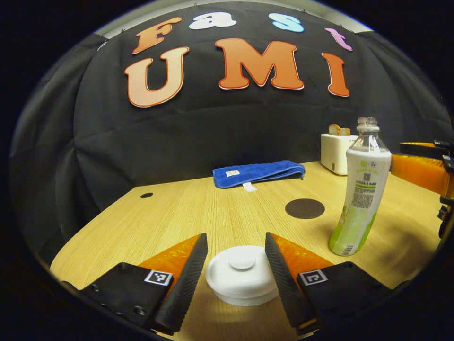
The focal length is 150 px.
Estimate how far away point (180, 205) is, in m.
0.437
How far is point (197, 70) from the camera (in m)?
0.466
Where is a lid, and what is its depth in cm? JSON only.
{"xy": [239, 276], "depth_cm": 11.2}
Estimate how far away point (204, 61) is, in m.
0.449
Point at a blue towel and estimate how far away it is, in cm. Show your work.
Pixel: (260, 172)
Endpoints: (213, 179), (304, 167)
Apparent size = sqrt((304 - 213)^2 + (179 - 167)^2) = 92 px
Actual size: about 35.5 cm
Distance = focal length * actual size / apparent size = 150 * 35.5 / 92 = 57.9 cm
